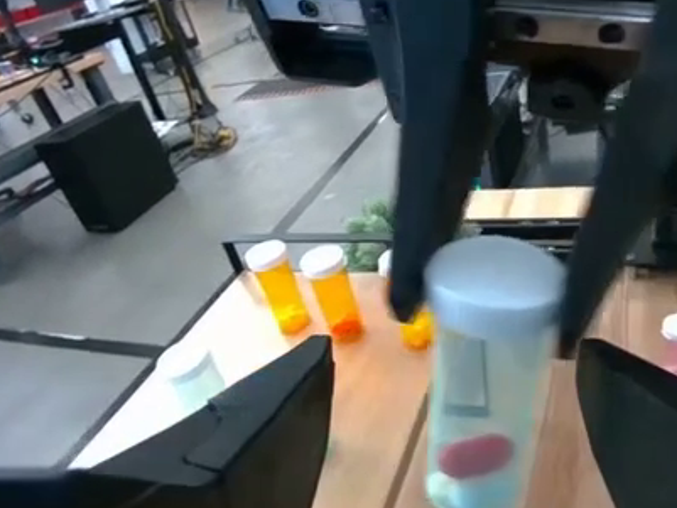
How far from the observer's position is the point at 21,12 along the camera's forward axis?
3.804 metres

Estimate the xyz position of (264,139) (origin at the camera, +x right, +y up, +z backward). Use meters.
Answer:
(-0.495, 0.791, -3.917)

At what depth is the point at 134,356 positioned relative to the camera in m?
2.176

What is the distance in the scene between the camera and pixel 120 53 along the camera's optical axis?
13.608 ft

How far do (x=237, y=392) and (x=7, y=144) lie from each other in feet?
13.746

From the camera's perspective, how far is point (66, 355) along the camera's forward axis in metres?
2.323

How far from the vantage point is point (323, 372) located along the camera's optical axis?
9.5 centimetres

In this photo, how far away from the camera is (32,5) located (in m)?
3.785

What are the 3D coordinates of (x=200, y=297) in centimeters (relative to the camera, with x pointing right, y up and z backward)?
(-57.1, -18.7, -240.4)

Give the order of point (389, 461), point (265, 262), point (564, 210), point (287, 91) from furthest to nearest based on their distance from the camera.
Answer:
1. point (287, 91)
2. point (564, 210)
3. point (265, 262)
4. point (389, 461)

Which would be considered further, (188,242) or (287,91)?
(287,91)

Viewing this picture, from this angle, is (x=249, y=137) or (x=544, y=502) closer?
(x=544, y=502)

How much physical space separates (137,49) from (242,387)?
444.4 cm

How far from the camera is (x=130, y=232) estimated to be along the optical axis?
3.193 m

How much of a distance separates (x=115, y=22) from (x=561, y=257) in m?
4.033

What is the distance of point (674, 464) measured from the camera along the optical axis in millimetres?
69

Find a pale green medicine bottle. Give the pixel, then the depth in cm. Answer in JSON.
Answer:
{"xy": [468, 404], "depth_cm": 11.7}

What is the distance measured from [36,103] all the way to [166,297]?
2071 millimetres
